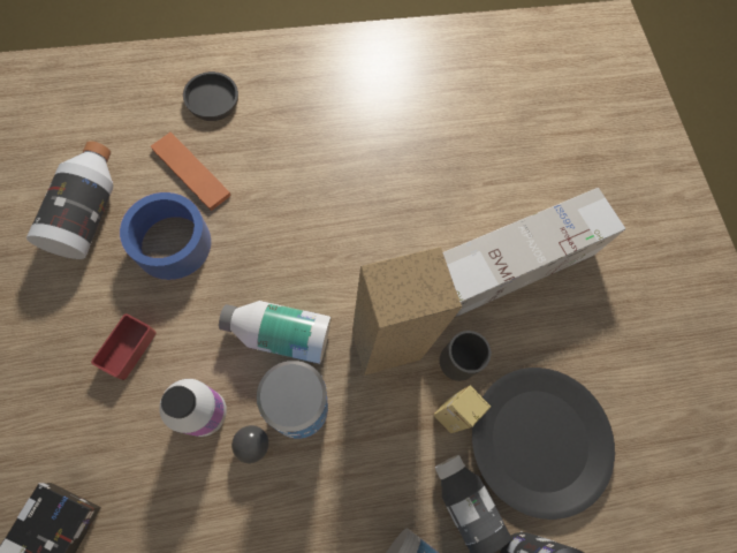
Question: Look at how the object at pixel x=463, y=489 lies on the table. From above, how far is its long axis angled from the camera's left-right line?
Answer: 63 deg

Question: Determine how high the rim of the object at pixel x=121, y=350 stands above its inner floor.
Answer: 22 millimetres

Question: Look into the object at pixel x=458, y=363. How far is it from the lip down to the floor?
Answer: 55 millimetres

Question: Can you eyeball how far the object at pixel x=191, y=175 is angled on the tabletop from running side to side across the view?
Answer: 46 deg

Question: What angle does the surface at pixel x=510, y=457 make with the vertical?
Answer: 90 deg

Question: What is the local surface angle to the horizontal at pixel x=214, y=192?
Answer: 0 deg

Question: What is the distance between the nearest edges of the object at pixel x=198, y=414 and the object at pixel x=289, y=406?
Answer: 49 millimetres

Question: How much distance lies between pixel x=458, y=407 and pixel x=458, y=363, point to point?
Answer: 119 millimetres

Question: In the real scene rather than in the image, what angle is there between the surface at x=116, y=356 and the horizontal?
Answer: 1 deg

